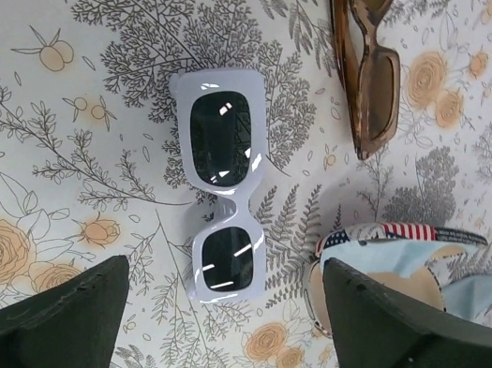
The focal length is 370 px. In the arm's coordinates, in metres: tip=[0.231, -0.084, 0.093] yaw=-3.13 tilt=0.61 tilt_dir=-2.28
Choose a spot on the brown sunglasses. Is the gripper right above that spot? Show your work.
Brown sunglasses: at (369, 74)
Going straight down, the gripper lands at: (166, 197)
Offset right in the picture: about 0.114 m
Offset up in the picture: about 0.070 m
Picture right, in the arm's axes = (cos(yaw), sin(yaw)) = (cos(-3.13), sin(-3.13)) = (-1.000, -0.012)
Picture up, in the arm's axes = (-sin(yaw), cos(yaw)) = (0.012, -1.000)
Move = offset right * picture right + offset up * picture up = 0.114 * (-1.000, -0.012) + 0.070 * (0.012, -1.000) = (-0.113, -0.071) m
Target = tip + move = (0.231, -0.084) + (-0.113, -0.071) = (0.118, -0.155) m
Length of the move = sqrt((-0.113)^2 + (-0.071)^2) = 0.133 m
Lined up (within 0.02 m)? 0.133 >= 0.02, so no
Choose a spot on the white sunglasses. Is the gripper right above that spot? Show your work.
White sunglasses: at (219, 182)
Going straight down, the gripper lands at: (166, 197)
Offset right in the picture: about 0.024 m
Offset up in the picture: about 0.015 m
Picture right, in the arm's axes = (cos(yaw), sin(yaw)) = (cos(-3.13), sin(-3.13)) = (-1.000, -0.012)
Picture up, in the arm's axes = (-sin(yaw), cos(yaw)) = (0.012, -1.000)
Move = offset right * picture right + offset up * picture up = 0.024 * (-1.000, -0.012) + 0.015 * (0.012, -1.000) = (-0.024, -0.015) m
Target = tip + move = (0.231, -0.084) + (-0.024, -0.015) = (0.207, -0.099) m
Length of the move = sqrt((-0.024)^2 + (-0.015)^2) = 0.028 m
Lined up (within 0.02 m)? 0.028 >= 0.02, so no
